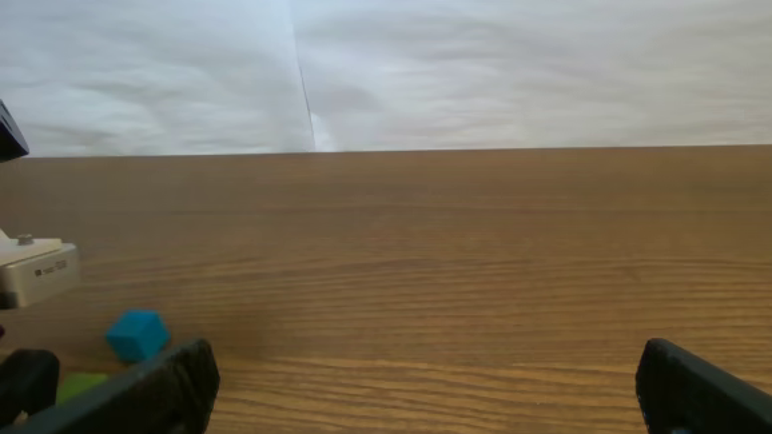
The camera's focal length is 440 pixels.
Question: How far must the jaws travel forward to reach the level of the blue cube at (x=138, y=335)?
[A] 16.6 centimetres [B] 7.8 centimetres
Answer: A

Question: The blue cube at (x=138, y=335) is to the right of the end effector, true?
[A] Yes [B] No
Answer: B

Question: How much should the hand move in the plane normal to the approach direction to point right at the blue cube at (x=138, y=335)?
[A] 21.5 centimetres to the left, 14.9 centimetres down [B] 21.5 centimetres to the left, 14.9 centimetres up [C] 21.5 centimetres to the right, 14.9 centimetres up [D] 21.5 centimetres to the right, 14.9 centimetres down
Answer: A

